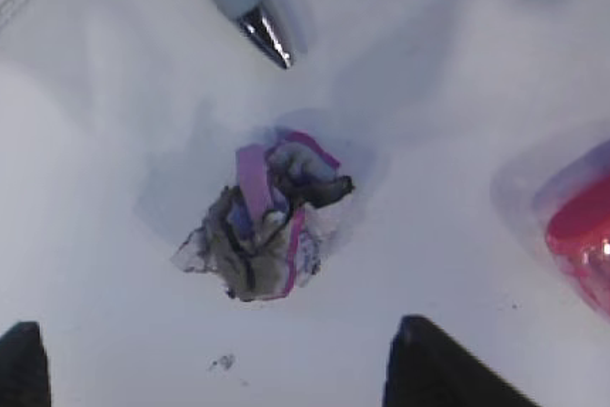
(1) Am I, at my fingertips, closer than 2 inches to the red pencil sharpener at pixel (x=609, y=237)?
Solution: No
